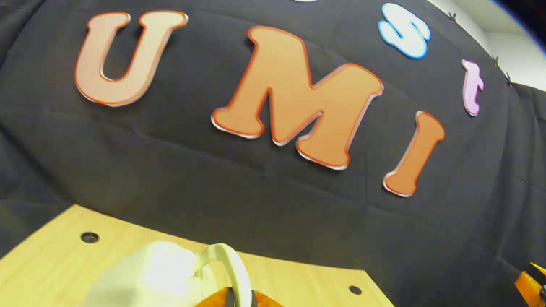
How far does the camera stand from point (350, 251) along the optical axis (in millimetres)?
667

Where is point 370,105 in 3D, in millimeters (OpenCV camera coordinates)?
(254, -151, 559)

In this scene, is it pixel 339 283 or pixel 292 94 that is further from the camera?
pixel 339 283

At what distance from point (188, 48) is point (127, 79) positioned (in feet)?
0.54

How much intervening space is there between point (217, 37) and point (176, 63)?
114mm

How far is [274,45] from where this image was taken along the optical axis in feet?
1.57

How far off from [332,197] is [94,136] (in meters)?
0.66

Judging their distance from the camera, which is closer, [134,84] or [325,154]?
[134,84]

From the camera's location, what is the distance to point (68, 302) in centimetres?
22.7

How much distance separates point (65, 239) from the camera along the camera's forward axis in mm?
404

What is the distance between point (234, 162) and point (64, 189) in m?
0.54

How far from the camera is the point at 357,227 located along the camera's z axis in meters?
0.64

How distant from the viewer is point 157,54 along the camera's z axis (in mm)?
442

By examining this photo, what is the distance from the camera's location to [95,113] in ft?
1.47

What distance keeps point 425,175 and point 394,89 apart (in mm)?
321

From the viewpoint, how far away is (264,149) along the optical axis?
54.8cm

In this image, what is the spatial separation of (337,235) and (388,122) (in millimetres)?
402

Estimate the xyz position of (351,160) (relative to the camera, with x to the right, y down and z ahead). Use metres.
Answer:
(0.207, 0.014, 0.588)

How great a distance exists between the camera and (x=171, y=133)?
49.8 centimetres

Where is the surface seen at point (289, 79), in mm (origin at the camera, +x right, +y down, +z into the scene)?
(42, -192, 505)

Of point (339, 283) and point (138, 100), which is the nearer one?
point (138, 100)
